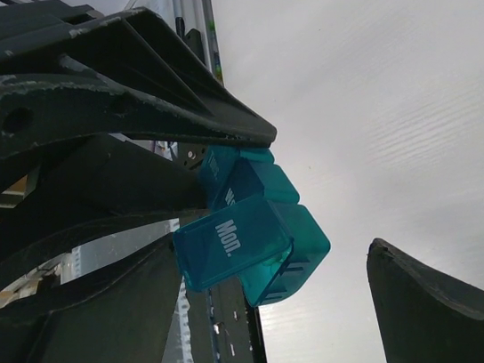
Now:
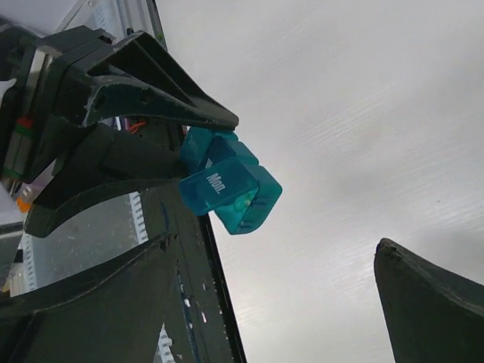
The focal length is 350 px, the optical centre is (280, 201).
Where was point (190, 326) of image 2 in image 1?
[218, 356]
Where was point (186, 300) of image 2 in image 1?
[215, 326]
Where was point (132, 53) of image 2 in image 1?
[116, 42]
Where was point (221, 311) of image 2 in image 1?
[251, 347]
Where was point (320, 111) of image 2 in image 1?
[390, 121]
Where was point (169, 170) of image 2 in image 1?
[177, 201]
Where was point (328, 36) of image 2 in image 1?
[409, 22]
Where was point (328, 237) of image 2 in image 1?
hidden
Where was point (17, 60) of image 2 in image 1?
moved
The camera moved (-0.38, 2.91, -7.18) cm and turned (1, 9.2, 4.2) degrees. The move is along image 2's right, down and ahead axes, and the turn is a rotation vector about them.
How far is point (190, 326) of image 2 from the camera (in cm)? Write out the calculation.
Match in image 1: (218, 356)
Lens distortion: small
Without the rotation = (218, 356) rotated by (-1, -9.2, -4.2) degrees = (170, 376)
Parallax in y = 376 - 326 = 50 px
Pixels from centre = 376 - 201 = 175 px
Depth = (focal length · move down - pixels from centre · move ahead) / parallax = (350 · 2.91 - 175 · (-7.18)) / 50 = (1018.5 - (-1256.5)) / 50 = 2275 / 50 = 45.5 cm
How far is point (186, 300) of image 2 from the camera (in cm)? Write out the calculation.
Match in image 1: (215, 326)
Lens distortion: small
Without the rotation = (215, 326) rotated by (-1, -9.2, -4.2) degrees = (164, 345)
Parallax in y = 345 - 300 = 45 px
Pixels from centre = 345 - 201 = 144 px
Depth = (focal length · move down - pixels from centre · move ahead) / parallax = (350 · 2.91 - 144 · (-7.18)) / 45 = (1018.5 - (-1033.92)) / 45 = 2052.42 / 45 = 45.6 cm
